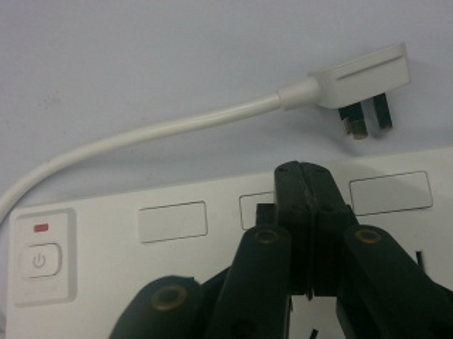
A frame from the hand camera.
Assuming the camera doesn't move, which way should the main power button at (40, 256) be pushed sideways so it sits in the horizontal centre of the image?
right
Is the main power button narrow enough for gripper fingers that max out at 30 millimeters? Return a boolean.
true
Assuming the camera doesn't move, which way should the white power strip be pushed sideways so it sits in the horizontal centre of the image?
right
